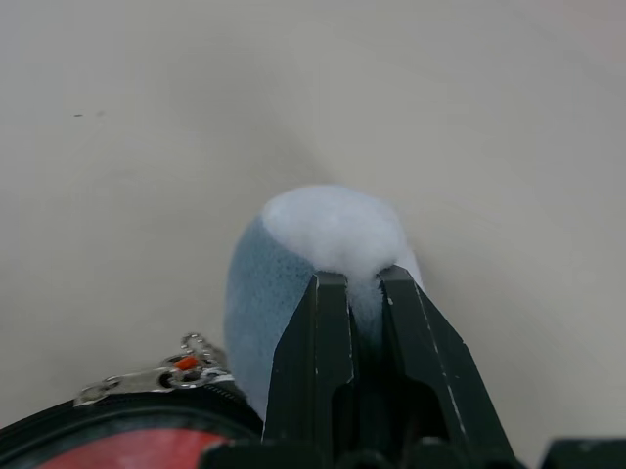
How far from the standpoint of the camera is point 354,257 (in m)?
0.088

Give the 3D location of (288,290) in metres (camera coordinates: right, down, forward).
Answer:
(-0.005, 0.014, 0.094)

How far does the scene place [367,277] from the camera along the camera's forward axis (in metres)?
0.086

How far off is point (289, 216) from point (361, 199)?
0.065 feet

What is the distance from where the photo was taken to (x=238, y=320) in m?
0.105

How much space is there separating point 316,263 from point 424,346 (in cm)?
3.3

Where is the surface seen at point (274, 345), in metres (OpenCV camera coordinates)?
(-0.008, 0.027, 0.095)

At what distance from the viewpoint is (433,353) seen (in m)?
0.065

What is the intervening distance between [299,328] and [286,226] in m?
0.036

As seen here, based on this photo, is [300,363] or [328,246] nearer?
[300,363]

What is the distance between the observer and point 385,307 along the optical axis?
7.7cm

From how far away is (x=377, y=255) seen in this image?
8.9 centimetres

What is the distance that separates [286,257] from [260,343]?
0.023m

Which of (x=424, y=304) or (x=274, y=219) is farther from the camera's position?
(x=274, y=219)

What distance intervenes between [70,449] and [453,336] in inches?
4.32

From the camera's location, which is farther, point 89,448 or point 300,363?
point 89,448

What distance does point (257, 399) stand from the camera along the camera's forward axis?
0.331ft

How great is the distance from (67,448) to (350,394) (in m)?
0.096

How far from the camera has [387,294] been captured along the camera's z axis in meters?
0.077

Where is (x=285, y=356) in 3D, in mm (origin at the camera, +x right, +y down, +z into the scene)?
(-4, 21, 66)

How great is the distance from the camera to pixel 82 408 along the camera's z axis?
112 millimetres
